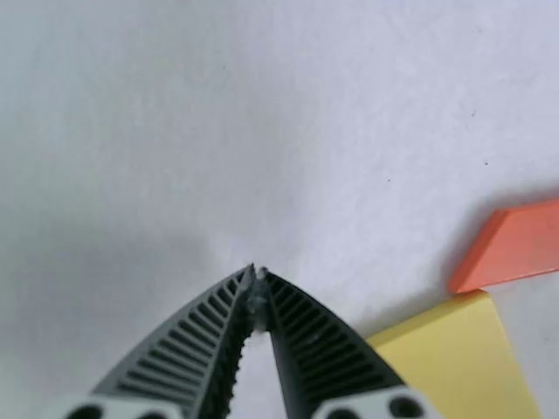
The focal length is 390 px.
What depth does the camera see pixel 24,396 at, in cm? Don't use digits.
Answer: Fourteen centimetres
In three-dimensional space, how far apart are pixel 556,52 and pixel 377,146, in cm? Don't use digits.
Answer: Eight centimetres
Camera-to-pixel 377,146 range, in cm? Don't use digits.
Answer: Fifteen centimetres
